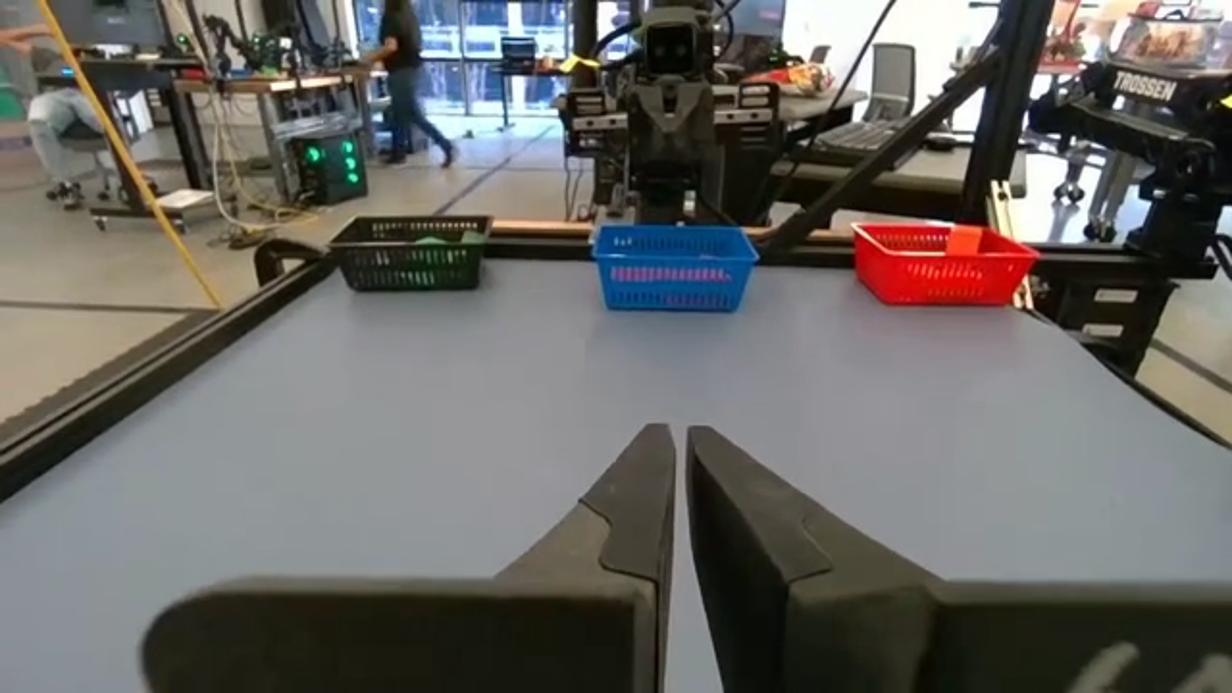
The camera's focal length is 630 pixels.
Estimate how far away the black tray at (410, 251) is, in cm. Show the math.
True size ≈ 14.2 cm
Edge pixels: (333, 254), (482, 254)
Apparent size = 482 - 333 = 149 px
Distance = focal length * true size / apparent size = 630 * 14.2 / 149 = 60.0 cm
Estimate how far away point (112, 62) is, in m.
3.66
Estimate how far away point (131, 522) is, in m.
0.33
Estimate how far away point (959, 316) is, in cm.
59.8
